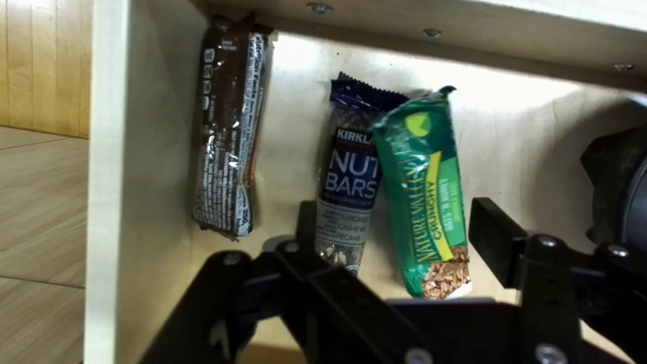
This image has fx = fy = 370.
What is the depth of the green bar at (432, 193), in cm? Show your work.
Actual span ≈ 4.2 cm
Opposite edges: (387, 197), (462, 191)
Span in pixels = √((462 - 387)² + (197 - 191)²) = 75 px
Distance from the camera = focal length × actual span / span in pixels = 370 × 4.2 / 75 = 20.7 cm
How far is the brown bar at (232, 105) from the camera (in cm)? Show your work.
Actual span ≈ 12.1 cm
Opposite edges: (219, 232), (242, 20)
Span in pixels = √((242 - 219)² + (232 - 20)²) = 213 px
Distance from the camera = focal length × actual span / span in pixels = 370 × 12.1 / 213 = 21.0 cm
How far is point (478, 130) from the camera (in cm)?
23.1
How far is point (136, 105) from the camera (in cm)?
15.2
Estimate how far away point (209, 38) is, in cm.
20.5
